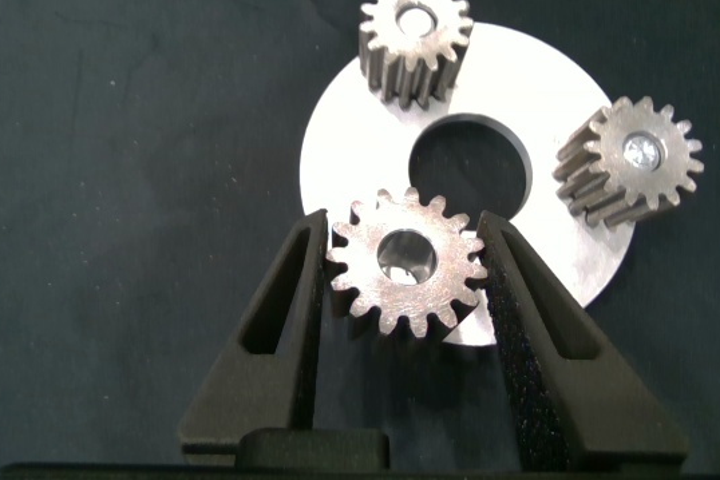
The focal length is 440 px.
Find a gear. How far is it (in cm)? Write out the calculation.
Pixel: (625, 165)
Edge pixels: (600, 110), (652, 214)
Size in the image = sqrt((652 - 600)^2 + (214 - 110)^2) = 116 px
True size ≈ 4.1 cm
Depth = focal length * true size / size in the image = 440 * 4.1 / 116 = 15.6 cm
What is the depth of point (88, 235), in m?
0.175
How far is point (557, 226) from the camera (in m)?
0.173
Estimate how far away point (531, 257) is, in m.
0.099
